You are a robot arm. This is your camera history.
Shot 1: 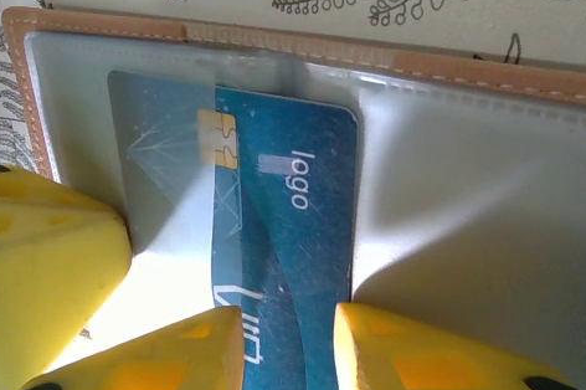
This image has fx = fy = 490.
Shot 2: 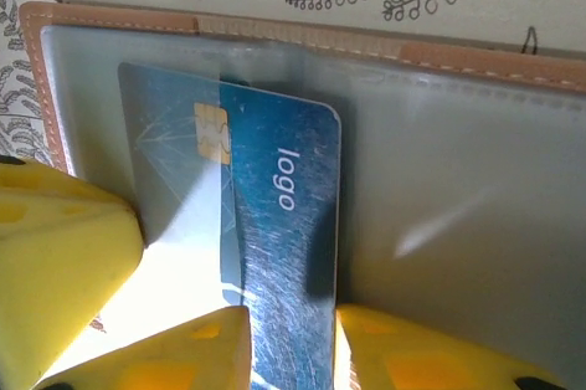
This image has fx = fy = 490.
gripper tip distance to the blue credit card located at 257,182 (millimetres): 29
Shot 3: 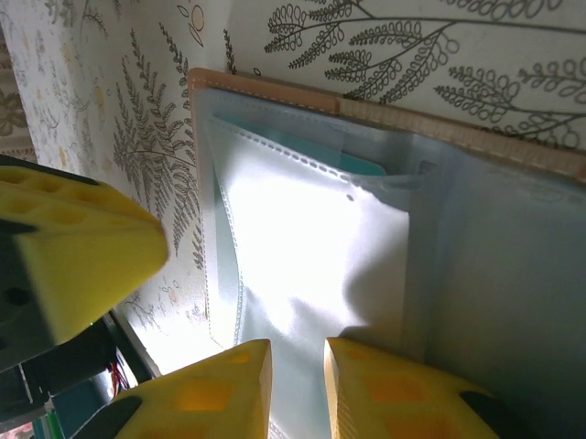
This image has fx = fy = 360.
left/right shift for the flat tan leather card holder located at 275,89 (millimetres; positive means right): -6
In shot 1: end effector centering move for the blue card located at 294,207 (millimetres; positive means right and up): [1, 22]
